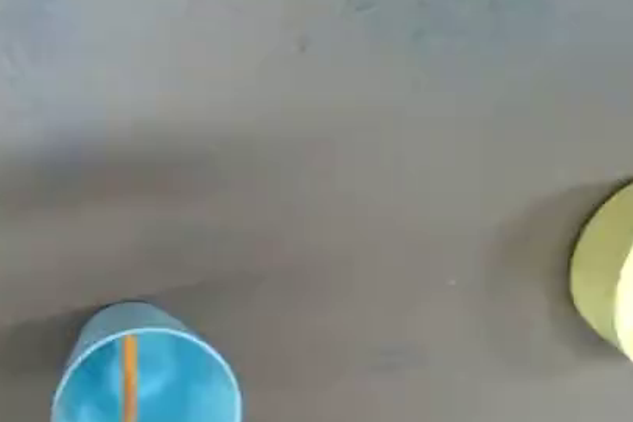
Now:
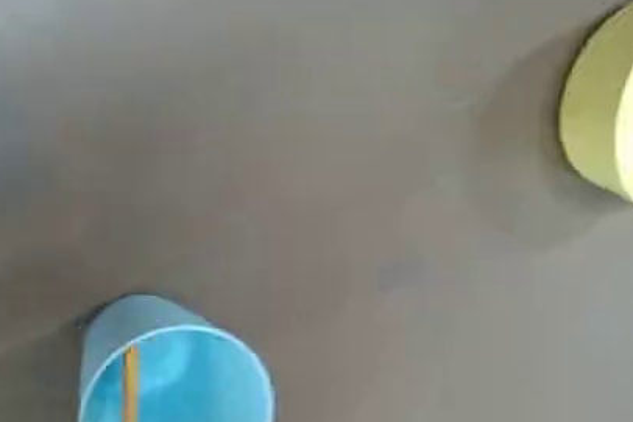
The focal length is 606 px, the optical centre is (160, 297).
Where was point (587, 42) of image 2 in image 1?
[611, 202]
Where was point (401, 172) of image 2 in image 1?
[416, 267]
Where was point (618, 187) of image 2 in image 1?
[616, 341]
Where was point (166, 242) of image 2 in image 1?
[184, 265]
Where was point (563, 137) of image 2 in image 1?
[573, 281]
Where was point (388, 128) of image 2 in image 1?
[414, 224]
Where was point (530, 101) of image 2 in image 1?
[549, 240]
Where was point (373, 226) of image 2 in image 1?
[378, 310]
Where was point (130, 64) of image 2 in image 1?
[199, 97]
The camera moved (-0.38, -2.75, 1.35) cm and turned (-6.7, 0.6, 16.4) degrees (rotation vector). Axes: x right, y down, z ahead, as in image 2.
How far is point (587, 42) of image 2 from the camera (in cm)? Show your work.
In image 1: (611, 202)
Lens distortion: small
Corrected for the turn = (611, 202) rotated by (6.7, -0.6, -16.4) degrees = (562, 2)
Disparity in y = 2 − 42 = -40 px
Pixels from centre = 2 − 297 = -295 px
Depth = (focal length × move down − pixels from centre × move ahead) / disparity = (606 × (-2.75) − (-295) × 1.35) / (-40) = (-1666.5 − (-398.25)) / (-40) = -1268.25 / (-40) = 31.7 cm
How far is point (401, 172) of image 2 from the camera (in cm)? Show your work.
In image 1: (416, 267)
Lens distortion: small
Corrected for the turn = (416, 267) rotated by (6.7, -0.6, -16.4) degrees = (384, 125)
Disparity in y = 125 − 172 = -47 px
Pixels from centre = 125 − 297 = -172 px
Depth = (focal length × move down − pixels from centre × move ahead) / disparity = (606 × (-2.75) − (-172) × 1.35) / (-47) = (-1666.5 − (-232.2)) / (-47) = -1434.3 / (-47) = 30.5 cm
